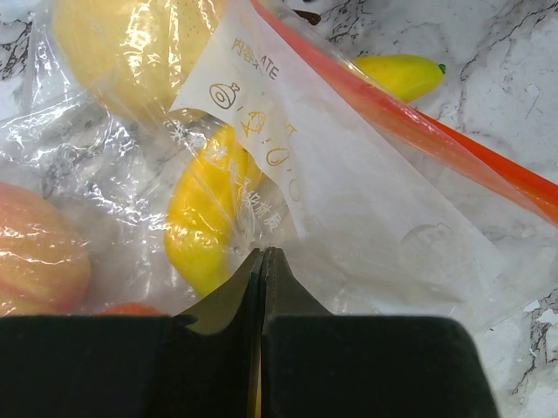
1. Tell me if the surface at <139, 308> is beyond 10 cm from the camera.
Yes.
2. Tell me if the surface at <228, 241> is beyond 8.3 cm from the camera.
Yes.
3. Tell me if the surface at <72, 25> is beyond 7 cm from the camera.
Yes.
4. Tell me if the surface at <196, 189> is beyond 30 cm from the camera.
No.
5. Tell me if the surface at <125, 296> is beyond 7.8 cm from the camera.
Yes.
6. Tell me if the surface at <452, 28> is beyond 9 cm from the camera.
Yes.
